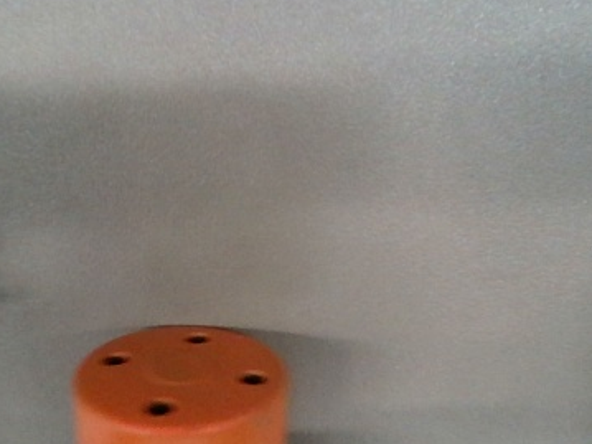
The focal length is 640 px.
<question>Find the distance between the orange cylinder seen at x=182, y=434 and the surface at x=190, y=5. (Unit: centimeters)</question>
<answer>It comes to 8.5 centimeters.</answer>
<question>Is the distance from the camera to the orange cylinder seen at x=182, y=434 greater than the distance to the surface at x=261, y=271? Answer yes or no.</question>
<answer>no</answer>
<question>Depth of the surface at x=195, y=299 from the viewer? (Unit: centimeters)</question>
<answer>The surface at x=195, y=299 sits about 15.0 centimeters away.</answer>
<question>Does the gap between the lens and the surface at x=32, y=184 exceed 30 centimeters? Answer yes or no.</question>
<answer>no</answer>
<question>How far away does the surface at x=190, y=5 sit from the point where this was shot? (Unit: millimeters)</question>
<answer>About 131 millimeters.</answer>
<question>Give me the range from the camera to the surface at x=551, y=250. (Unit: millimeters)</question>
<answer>Roughly 150 millimeters from the viewpoint.</answer>
